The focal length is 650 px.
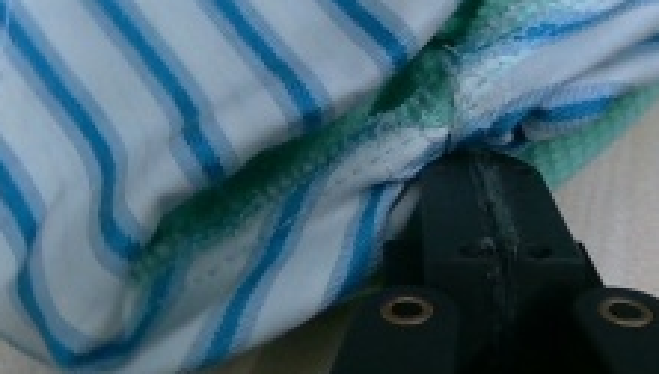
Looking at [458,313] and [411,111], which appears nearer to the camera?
[458,313]

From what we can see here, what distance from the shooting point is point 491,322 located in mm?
75

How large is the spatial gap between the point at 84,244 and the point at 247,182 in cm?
2.4

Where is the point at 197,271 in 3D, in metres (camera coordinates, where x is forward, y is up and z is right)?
(0.092, -0.011, -0.018)

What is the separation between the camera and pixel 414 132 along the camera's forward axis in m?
0.093

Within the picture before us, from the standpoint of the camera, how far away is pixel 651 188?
0.406 feet

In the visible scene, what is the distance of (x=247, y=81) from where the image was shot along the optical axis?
3.40 inches

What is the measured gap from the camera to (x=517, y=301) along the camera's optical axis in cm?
7.5

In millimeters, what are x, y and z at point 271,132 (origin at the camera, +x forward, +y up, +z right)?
(94, 8, -8)

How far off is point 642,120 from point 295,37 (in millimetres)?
82

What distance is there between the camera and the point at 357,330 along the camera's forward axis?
0.224 ft

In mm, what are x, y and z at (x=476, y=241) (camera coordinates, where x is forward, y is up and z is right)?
(78, -7, 18)

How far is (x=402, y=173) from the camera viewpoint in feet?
0.307

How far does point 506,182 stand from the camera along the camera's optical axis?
9.1 centimetres

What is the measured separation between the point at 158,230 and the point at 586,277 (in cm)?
5.7

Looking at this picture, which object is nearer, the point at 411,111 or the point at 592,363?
the point at 592,363

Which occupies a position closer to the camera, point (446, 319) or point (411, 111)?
point (446, 319)

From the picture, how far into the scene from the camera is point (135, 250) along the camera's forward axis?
0.323ft

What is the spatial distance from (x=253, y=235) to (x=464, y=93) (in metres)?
0.037
